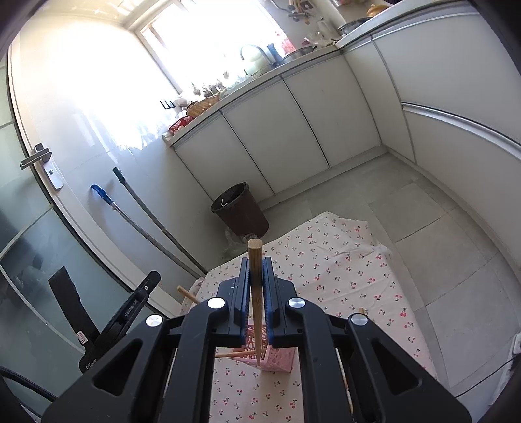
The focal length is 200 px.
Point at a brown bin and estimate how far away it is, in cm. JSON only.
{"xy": [236, 206], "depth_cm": 104.5}
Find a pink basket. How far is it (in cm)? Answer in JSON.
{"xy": [275, 359], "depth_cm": 26.4}
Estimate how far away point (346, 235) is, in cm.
47.8
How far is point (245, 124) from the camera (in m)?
1.067
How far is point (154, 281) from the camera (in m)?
0.235
